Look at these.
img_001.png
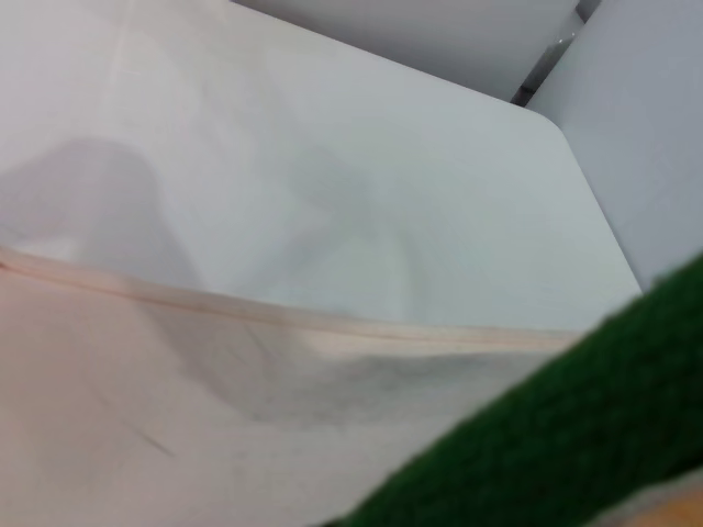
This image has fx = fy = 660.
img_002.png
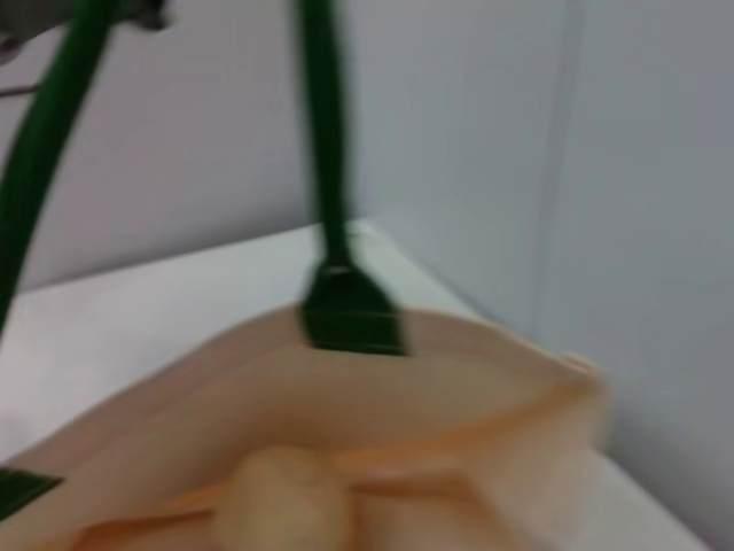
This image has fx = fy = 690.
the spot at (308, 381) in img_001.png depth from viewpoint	31 cm
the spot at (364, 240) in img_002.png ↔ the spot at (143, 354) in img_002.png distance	27 cm
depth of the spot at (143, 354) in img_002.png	58 cm
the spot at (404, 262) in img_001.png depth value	40 cm
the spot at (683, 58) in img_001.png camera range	50 cm
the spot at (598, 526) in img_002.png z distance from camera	41 cm
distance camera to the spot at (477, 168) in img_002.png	58 cm
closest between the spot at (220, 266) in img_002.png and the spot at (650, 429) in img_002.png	The spot at (650, 429) in img_002.png
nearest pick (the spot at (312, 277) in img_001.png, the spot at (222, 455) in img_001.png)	The spot at (222, 455) in img_001.png
